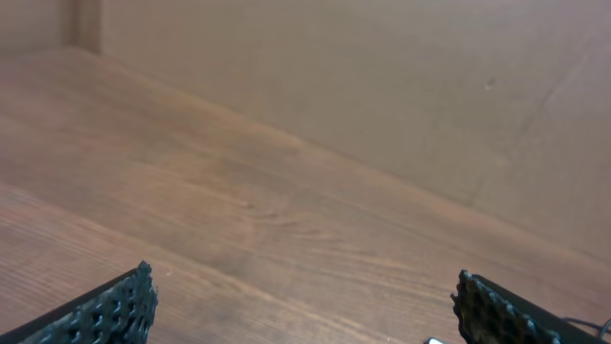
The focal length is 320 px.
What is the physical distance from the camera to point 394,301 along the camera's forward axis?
14.78 inches

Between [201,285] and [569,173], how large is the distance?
2.227 ft

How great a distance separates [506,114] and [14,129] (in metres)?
0.747

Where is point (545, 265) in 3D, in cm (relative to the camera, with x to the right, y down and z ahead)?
(43.2, 16.8, 56.6)

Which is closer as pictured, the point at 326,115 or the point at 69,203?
the point at 69,203

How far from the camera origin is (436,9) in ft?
1.706

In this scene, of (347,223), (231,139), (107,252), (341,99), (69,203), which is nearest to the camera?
(107,252)

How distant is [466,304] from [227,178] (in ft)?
1.324

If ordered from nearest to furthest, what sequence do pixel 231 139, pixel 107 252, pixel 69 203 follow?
1. pixel 107 252
2. pixel 69 203
3. pixel 231 139

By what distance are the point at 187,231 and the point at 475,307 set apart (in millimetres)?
326

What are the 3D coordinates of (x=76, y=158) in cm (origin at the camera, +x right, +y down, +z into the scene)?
(-28.0, -1.6, 39.2)

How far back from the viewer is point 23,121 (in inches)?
16.35

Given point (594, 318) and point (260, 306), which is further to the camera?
point (594, 318)

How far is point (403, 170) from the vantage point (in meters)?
0.651

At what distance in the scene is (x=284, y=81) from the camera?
0.611 m

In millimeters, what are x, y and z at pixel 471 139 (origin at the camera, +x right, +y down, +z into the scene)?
(315, -61, 603)

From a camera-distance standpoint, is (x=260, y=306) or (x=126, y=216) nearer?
(x=260, y=306)

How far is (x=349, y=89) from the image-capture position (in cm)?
59.8

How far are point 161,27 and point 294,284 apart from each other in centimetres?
53.6

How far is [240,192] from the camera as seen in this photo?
44.7 centimetres

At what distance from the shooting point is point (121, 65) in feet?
2.120

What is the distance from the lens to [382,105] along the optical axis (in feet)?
1.970

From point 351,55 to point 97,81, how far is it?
452 millimetres
